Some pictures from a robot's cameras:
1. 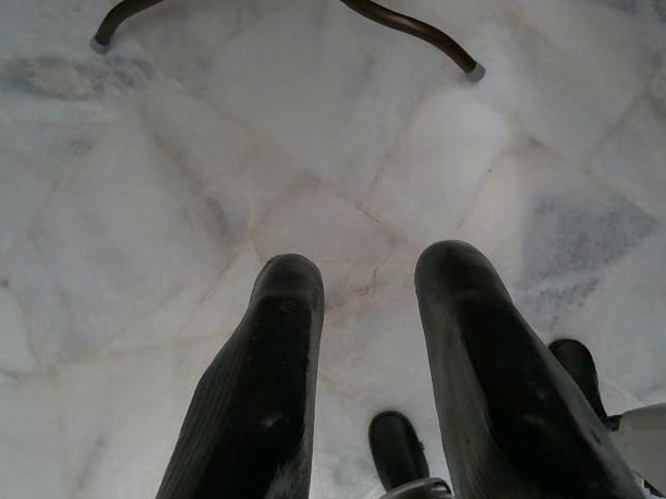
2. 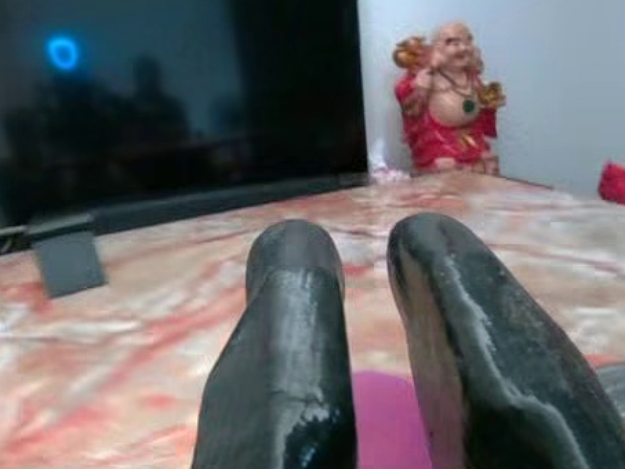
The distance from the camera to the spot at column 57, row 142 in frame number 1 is 745 millimeters.
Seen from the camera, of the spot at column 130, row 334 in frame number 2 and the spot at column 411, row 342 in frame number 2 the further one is the spot at column 130, row 334 in frame number 2.
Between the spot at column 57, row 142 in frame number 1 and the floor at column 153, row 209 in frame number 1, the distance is 208 millimeters.
